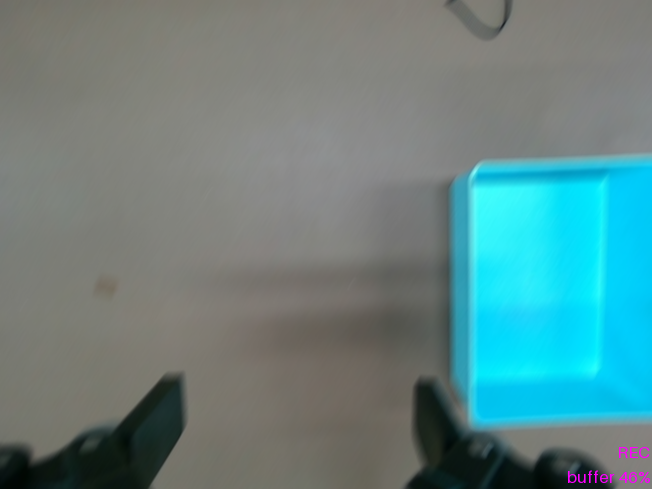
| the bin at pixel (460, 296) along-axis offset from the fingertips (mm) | 343 |
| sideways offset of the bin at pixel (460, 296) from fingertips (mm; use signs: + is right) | 186 |
